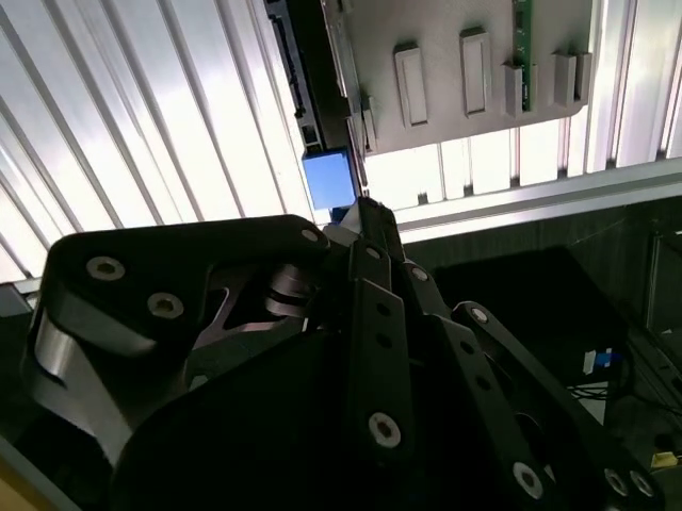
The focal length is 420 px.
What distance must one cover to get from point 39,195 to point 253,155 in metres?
0.202

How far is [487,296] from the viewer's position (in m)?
1.246

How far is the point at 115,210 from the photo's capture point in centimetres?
38.4

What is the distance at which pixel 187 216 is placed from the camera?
1.270ft

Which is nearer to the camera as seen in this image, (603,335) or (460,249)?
(603,335)

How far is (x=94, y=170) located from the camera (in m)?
0.364

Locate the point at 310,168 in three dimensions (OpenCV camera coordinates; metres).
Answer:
(-0.013, -0.038, 0.192)

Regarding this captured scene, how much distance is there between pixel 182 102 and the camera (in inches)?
13.05

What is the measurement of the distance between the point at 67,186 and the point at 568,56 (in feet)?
1.357

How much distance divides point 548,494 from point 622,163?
0.366 metres

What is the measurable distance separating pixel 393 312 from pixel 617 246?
1.478m

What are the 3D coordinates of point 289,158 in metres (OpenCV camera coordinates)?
(-0.043, -0.080, 0.354)

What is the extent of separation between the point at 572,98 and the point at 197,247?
0.302 metres

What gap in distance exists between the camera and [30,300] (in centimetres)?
44.2

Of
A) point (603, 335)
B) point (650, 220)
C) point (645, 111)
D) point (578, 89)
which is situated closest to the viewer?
point (578, 89)

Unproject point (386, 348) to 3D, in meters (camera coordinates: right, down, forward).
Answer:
(0.009, 0.019, 0.083)

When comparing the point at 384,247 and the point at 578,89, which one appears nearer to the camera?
the point at 384,247

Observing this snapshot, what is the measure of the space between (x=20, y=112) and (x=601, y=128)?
0.467 meters

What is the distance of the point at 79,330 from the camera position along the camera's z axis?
71mm

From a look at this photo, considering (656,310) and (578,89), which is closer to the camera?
(578,89)

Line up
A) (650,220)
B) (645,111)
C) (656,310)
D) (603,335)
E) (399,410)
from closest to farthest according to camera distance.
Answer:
1. (399,410)
2. (645,111)
3. (603,335)
4. (650,220)
5. (656,310)

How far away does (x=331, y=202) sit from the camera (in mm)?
201

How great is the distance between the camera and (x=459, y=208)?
1.230 ft
